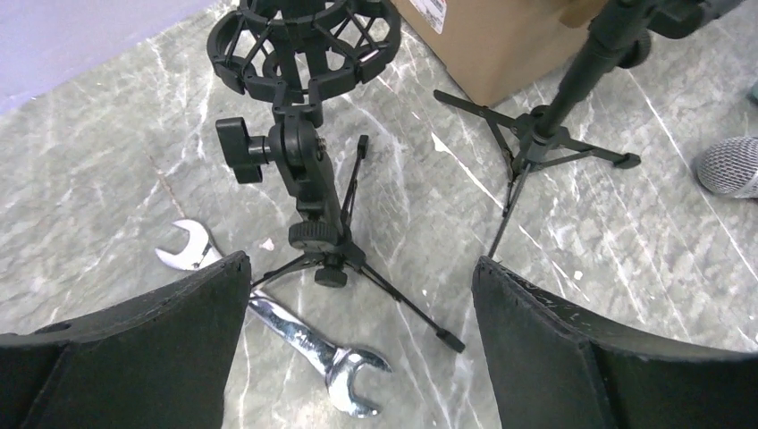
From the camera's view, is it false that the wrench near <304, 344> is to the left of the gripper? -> No.
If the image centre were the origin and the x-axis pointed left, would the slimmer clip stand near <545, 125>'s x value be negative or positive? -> Negative.
